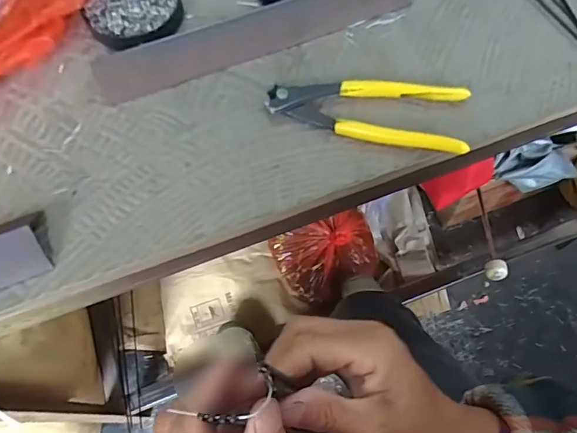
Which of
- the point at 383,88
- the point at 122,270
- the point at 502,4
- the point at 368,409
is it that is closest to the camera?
the point at 368,409

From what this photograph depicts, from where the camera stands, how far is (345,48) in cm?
41.8

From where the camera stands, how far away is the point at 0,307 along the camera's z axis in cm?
33.3

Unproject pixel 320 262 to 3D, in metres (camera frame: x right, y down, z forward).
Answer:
(0.072, 0.104, 1.012)

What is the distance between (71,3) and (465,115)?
35.2 cm

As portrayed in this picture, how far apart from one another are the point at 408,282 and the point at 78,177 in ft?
2.68

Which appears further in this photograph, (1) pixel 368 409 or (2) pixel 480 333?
(2) pixel 480 333

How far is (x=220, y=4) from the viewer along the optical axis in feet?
1.49

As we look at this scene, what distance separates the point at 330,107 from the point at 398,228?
809 millimetres

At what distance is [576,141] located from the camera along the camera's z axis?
102.9cm

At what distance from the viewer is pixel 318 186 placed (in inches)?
13.94

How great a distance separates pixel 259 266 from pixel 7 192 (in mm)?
711

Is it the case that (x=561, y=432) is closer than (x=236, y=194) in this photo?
Yes

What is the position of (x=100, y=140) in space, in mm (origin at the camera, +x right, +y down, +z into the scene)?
(-150, -60, 393)

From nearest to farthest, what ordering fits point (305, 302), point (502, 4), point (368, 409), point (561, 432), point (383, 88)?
1. point (368, 409)
2. point (561, 432)
3. point (383, 88)
4. point (502, 4)
5. point (305, 302)

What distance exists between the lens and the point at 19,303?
33.3 cm

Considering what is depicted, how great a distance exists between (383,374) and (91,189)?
267mm

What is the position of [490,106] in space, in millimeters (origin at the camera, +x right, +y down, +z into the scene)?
(171, -93, 378)

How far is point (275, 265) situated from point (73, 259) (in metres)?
0.74

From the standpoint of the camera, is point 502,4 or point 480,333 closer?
point 502,4

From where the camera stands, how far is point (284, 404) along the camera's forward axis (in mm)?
200

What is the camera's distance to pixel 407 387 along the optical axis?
0.22 meters

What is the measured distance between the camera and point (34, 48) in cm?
42.3
